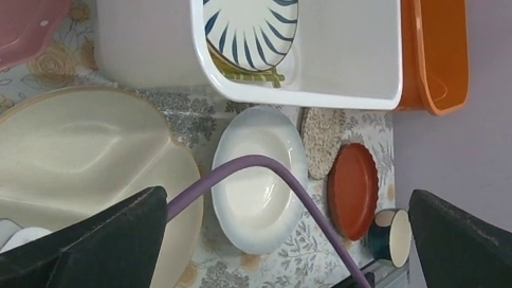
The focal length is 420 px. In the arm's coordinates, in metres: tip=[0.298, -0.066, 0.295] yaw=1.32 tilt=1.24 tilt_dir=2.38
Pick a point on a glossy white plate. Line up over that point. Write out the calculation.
Glossy white plate: pixel (70, 151)
Where the gripper would land: (8, 188)
Error right in the image ≈ 0.055 m
Error up in the image ≈ 0.030 m
Image right, in the arm's axes = (cos(yaw), sin(yaw)) = (cos(1.32), sin(1.32)) = (0.248, 0.969)
Image up, in the arm's axes = (-sin(yaw), cos(yaw)) = (-0.969, 0.248)
Move = error right * image right + error up * image up = 0.055 * (0.248, 0.969) + 0.030 * (-0.969, 0.248) = (-0.015, 0.061) m
Target = tip + move = (0.298, -0.066) + (-0.015, 0.061) = (0.283, -0.005) m
Distance to move = sqrt((-0.015)^2 + 0.061^2) = 0.063 m
Lined up before the move (within 0.02 m)? 0.063 >= 0.02, so no
